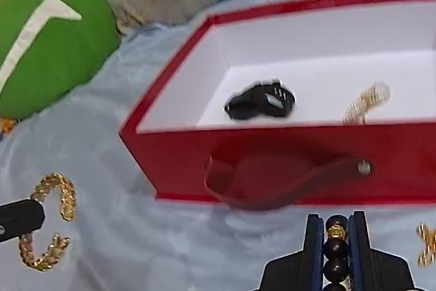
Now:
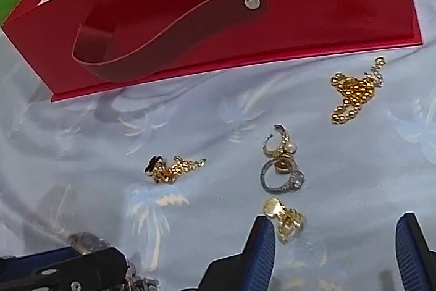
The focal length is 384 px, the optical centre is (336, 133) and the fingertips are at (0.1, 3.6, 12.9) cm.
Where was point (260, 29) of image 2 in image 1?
[363, 182]
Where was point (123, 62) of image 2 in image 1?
[252, 202]
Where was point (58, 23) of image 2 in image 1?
[189, 150]
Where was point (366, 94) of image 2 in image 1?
out of view
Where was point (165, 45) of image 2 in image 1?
[291, 195]
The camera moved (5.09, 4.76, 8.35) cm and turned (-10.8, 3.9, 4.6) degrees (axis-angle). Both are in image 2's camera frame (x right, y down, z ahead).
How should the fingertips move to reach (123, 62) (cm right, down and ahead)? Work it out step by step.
Match in image 1: (252, 202)
Lens distortion: too large to triangulate
Depth by eye ≈ 20.4 cm
Right of the camera ≈ -13.0 cm
Down from the camera ≈ -4.3 cm
From the fingertips = (right, down, depth) − fingertips = (-13.0, -4.3, 20.4) − (0.1, 3.6, 12.9) = (-13.1, -7.9, 7.5) cm
Is that point where the fingertips would close? no
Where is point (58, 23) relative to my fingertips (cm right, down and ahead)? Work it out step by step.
Match in image 1: (189, 150)
Lens distortion: too large to triangulate
Depth by eye ≈ 22.1 cm
Right of the camera ≈ -20.6 cm
Down from the camera ≈ -8.2 cm
From the fingertips = (right, down, depth) − fingertips = (-20.6, -8.2, 22.1) − (0.1, 3.6, 12.9) = (-20.7, -11.8, 9.2) cm
Is that point where the fingertips would close? no
